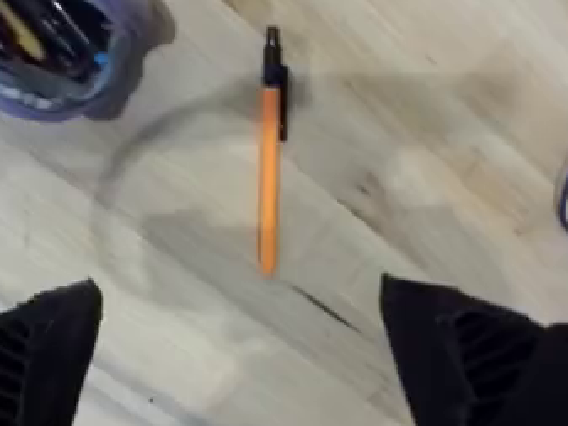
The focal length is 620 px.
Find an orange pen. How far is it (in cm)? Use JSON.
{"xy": [275, 73], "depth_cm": 34.6}
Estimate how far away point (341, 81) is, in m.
0.358
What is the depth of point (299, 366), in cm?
40.6
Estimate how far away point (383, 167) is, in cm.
37.3
